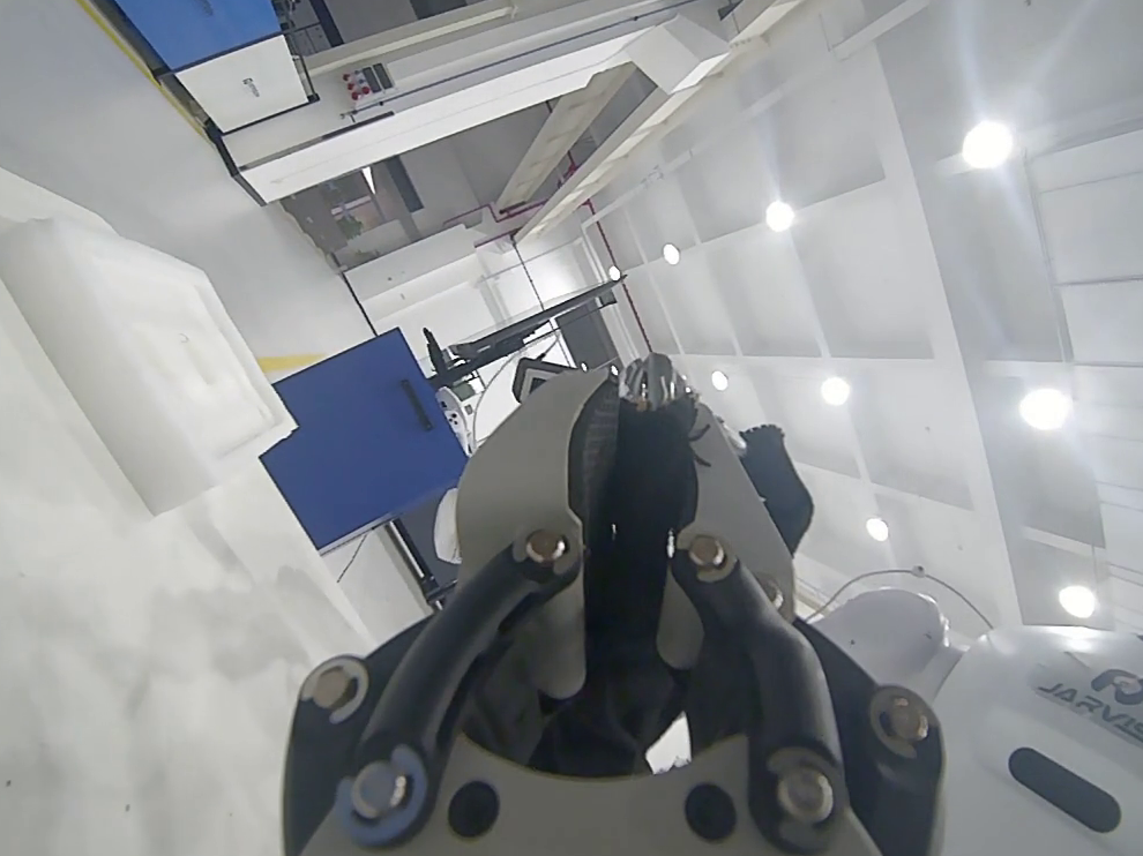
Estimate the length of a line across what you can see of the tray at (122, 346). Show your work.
Real span ≈ 18.5 cm
Edge pixels: (67, 221), (219, 464)
Apparent span = √((219 − 67)² + (464 − 221)²) = 287 px
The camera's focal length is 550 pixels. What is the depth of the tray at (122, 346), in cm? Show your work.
Depth = focal length × real span / apparent span = 550 × 18.5 / 287 = 35.5 cm
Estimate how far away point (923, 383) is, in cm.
461.7
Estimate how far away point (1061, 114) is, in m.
3.091
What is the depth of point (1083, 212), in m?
3.239
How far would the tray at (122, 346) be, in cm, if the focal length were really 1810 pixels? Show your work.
Depth = focal length × real span / apparent span = 1810 × 18.5 / 287 = 116.7 cm
